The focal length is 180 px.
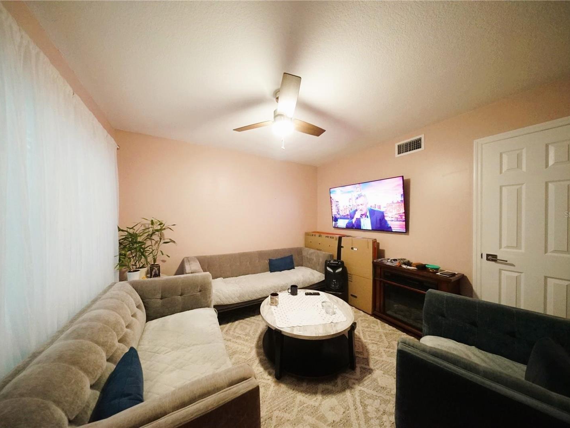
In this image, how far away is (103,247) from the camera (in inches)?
68.3

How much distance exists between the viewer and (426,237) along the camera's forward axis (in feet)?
8.13

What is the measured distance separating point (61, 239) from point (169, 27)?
4.85 feet

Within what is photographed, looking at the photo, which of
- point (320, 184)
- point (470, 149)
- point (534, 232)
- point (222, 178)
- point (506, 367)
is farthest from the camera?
point (320, 184)

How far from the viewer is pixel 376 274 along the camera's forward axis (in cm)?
265

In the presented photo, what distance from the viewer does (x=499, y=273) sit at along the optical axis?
6.34 feet

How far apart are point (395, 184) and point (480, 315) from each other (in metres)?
1.70

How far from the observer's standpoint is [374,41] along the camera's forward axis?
123 centimetres

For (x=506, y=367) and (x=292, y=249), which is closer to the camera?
(x=506, y=367)

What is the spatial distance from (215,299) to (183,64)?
2395 mm

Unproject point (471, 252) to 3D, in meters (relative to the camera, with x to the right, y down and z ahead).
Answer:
(2.06, 0.43, 2.12)

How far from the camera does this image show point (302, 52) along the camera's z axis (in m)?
1.29

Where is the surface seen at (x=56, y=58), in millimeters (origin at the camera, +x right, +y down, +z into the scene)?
(-1563, -1060, 1197)

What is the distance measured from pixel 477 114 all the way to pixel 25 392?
369cm

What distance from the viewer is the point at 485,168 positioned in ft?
6.53

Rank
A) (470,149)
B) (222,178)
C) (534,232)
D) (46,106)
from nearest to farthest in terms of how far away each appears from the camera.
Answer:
1. (46,106)
2. (534,232)
3. (470,149)
4. (222,178)

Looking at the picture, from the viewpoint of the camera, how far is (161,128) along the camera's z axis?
93.9 inches

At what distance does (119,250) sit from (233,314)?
5.61 feet

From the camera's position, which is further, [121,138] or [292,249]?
[292,249]

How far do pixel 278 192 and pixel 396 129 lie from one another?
2.11 m

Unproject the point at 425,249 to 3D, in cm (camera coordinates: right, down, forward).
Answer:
(184, 47, 249)

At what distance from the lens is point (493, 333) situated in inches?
54.3

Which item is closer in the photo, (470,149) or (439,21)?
(439,21)
